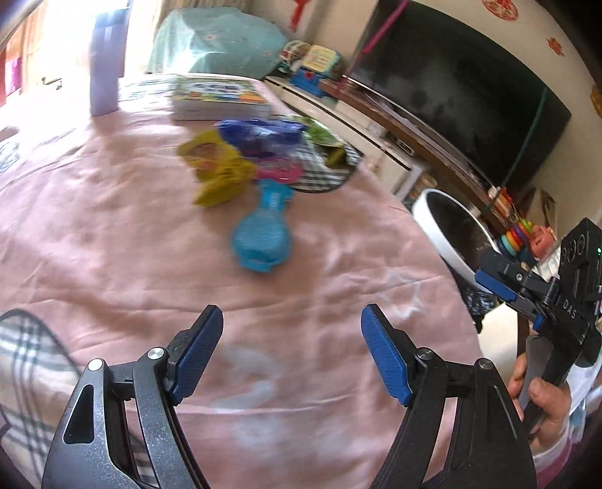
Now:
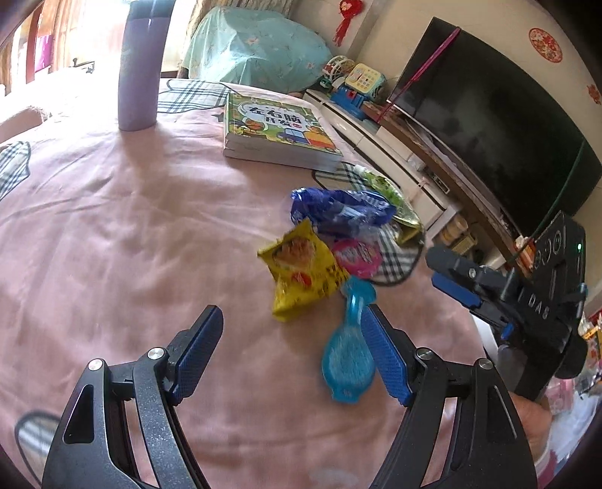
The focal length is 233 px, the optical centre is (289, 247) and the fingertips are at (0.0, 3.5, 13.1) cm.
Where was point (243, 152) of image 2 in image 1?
[186, 115]
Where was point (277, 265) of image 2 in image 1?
[191, 161]
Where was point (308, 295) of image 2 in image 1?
[216, 180]
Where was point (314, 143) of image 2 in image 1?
[246, 100]
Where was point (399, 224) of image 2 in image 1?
[323, 148]
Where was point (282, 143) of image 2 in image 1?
[216, 102]
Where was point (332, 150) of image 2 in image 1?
[262, 103]
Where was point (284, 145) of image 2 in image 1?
[218, 104]
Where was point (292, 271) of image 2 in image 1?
[201, 161]
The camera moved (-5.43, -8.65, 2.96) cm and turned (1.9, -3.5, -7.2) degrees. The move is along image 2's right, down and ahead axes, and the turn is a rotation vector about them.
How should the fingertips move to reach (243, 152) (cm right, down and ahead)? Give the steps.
Match in image 1: (186, 115)
Lens distortion: too large to triangulate
Estimated depth ≈ 25.6 cm
Right of the camera ≈ -5.4 cm
Down from the camera ≈ -11.2 cm
From the fingertips = (right, down, depth) - fingertips = (-5.4, -11.2, 25.6) - (0.0, 3.5, 13.1) = (-5.4, -14.7, 12.5) cm
Between the fingers? no
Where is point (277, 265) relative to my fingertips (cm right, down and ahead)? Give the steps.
Match in image 1: (191, 161)
Lens distortion: too large to triangulate
Estimated depth ≈ 14.8 cm
Right of the camera = (x - centre x) · depth / focal length = (277 - 289) · 14.8 / 233 = -0.8 cm
Down from the camera = (y - centre y) · depth / focal length = (265 - 247) · 14.8 / 233 = 1.1 cm
From the fingertips = (right, down, depth) - fingertips = (-0.8, 1.1, 14.8) - (0.0, 3.5, 13.1) = (-0.8, -2.4, 1.7) cm
Between the fingers? no
